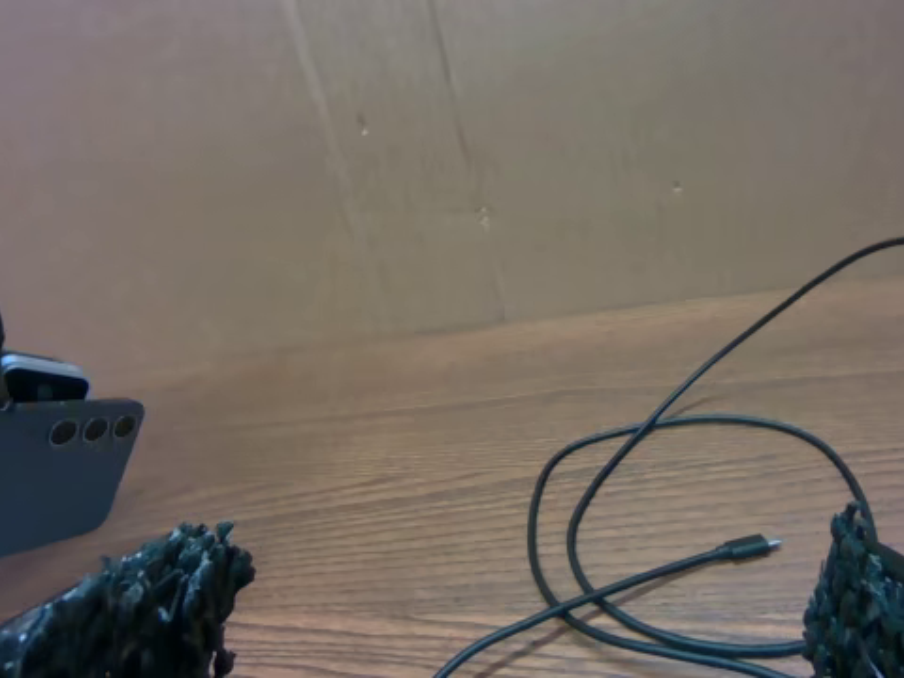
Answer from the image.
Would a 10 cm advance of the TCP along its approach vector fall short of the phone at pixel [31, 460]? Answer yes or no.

yes

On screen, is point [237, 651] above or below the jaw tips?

below

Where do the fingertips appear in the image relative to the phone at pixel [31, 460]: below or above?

below

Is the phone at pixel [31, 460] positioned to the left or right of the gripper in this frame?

left

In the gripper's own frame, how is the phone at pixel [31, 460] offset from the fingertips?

left: 23.2 cm / down: 9.8 cm / forward: 15.8 cm

